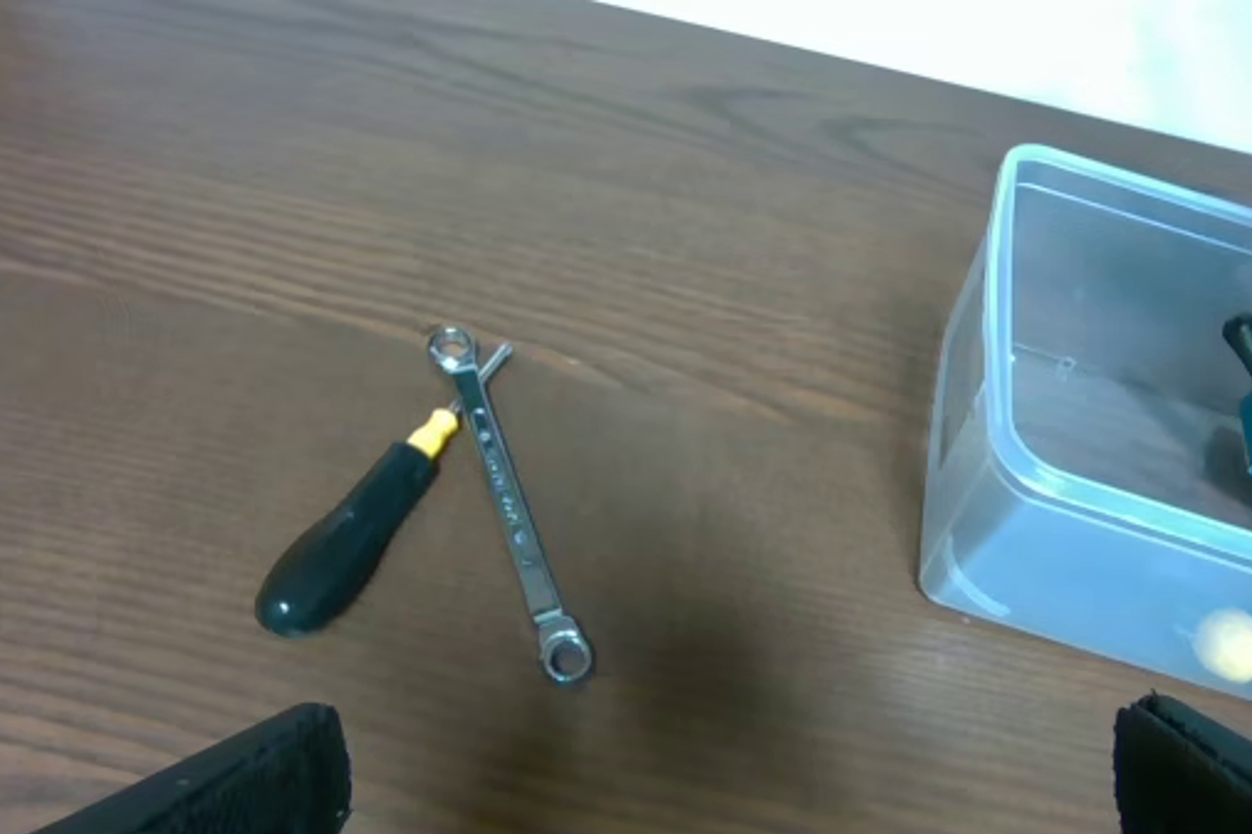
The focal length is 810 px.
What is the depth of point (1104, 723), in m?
0.29
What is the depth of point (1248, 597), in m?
0.24
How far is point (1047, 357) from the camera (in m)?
0.41
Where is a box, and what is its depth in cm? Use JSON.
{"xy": [1112, 540], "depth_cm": 23.0}
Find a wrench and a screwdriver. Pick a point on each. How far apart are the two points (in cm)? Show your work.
Wrench: pixel (451, 345), depth: about 34.6 cm
Screwdriver: pixel (325, 567), depth: about 25.9 cm
Offset across the image: about 8.4 cm
Depth offset = 34.6 - 25.9 = 8.7 cm
Total distance = sqrt(offset across the image^2 + depth offset^2) = sqrt(8.4^2 + 8.7^2) = 12.1 cm
